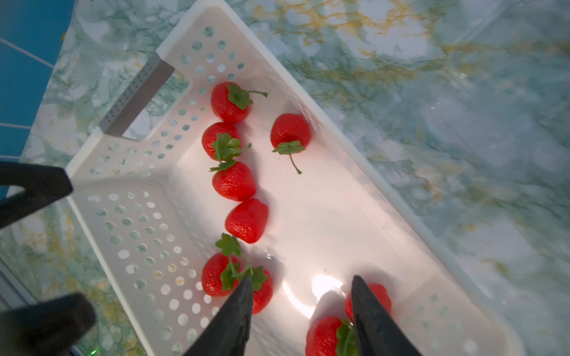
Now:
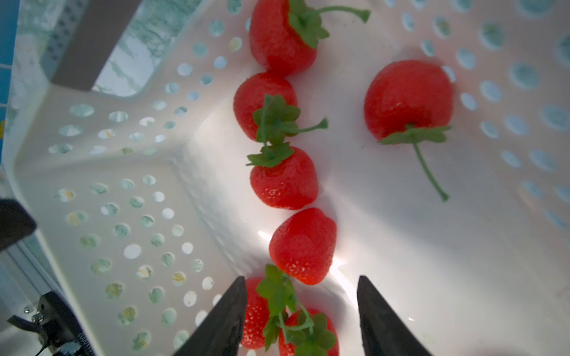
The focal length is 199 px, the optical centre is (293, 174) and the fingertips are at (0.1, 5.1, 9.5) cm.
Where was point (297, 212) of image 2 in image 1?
[242, 202]
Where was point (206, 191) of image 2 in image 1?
[184, 200]
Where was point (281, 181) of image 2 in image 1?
[229, 180]
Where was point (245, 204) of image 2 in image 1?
[210, 206]
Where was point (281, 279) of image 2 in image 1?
[231, 239]
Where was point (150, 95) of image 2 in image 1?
[152, 138]
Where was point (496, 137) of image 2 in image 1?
[338, 152]
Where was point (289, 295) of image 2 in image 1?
[236, 249]
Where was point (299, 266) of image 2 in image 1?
[242, 230]
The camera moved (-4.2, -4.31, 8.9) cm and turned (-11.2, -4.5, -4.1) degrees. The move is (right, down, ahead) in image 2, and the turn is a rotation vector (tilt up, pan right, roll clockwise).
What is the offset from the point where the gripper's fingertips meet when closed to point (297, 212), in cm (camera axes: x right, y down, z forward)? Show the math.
Same point in image 1: (242, 202)
Lens distortion: small
Corrected for the turn = (242, 202) rotated by (11.2, 4.5, 4.1) degrees = (258, 160)
Disparity in y = 160 - 212 = -52 px
Pixels from centre = 160 - 174 = -14 px
Depth = (focal length * move down - pixels from centre * move ahead) / disparity = (199 * (-4.31) - (-14) * 8.9) / (-52) = (-857.69 - (-124.6)) / (-52) = -733.09 / (-52) = 14.1 cm
Right of the camera ≈ 0.2 cm
Down from the camera ≈ 2.5 cm
Offset = (right, down, depth) - fingertips = (0.2, 2.5, 14.1) - (0.1, 5.1, 9.5) = (0.1, -2.6, 4.6) cm
Is that point where the fingertips would close? no
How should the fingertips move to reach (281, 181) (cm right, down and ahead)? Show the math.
Same point in image 1: (229, 180)
Lens distortion: small
Corrected for the turn = (229, 180) rotated by (11.2, 4.5, 4.1) degrees = (246, 137)
Disparity in y = 137 - 181 = -44 px
Pixels from centre = 137 - 174 = -37 px
Depth = (focal length * move down - pixels from centre * move ahead) / disparity = (199 * (-4.31) - (-37) * 8.9) / (-44) = (-857.69 - (-329.3)) / (-44) = -528.39 / (-44) = 12.0 cm
Right of the camera = (x - centre x) * depth / focal length = (281 - 293) * 12.0 / 199 = -0.7 cm
Down from the camera = (y - centre y) * depth / focal length = (181 - 174) * 12.0 / 199 = 0.4 cm
Offset = (right, down, depth) - fingertips = (-0.7, 0.4, 12.0) - (0.1, 5.1, 9.5) = (-0.8, -4.7, 2.5) cm
Is that point where the fingertips would close? no
